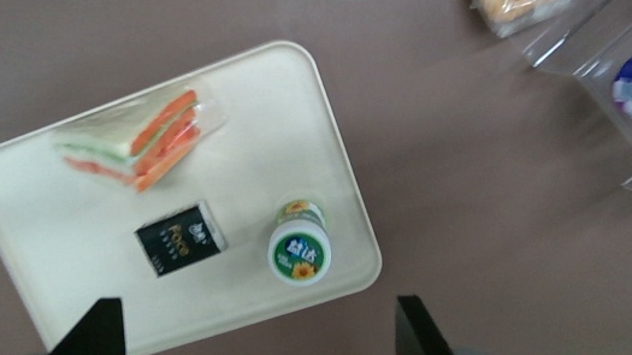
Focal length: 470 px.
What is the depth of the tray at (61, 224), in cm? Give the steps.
Real size ≈ 39.0 cm
Opposite edges: (10, 273), (346, 155)
Size in pixels = √((346 - 10)² + (273 - 155)²) = 356 px
Depth = focal length × real size / size in pixels = 470 × 39.0 / 356 = 51.5 cm
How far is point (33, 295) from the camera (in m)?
0.510
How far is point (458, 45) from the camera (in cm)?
43.9
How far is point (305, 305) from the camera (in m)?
0.496
